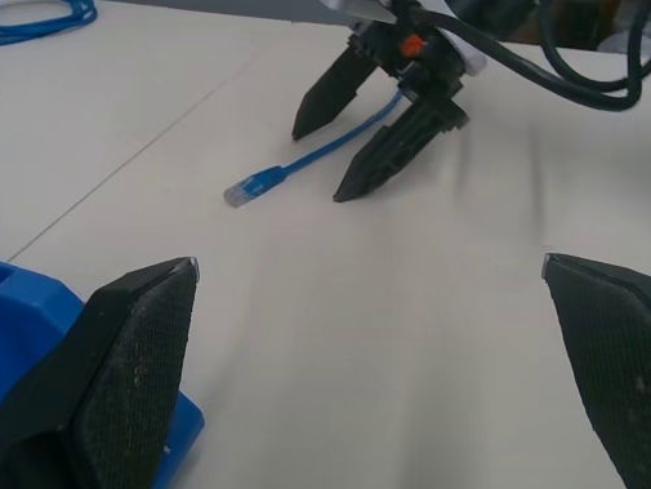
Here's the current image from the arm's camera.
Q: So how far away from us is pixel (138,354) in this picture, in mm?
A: about 73 millimetres
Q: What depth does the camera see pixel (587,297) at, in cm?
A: about 8.6 centimetres
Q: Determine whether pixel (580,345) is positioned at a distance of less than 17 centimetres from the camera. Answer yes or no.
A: yes
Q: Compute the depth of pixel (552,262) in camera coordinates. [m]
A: about 0.099 metres
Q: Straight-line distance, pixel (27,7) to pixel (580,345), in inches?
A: about 30.7 inches
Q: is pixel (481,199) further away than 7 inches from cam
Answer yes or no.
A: yes
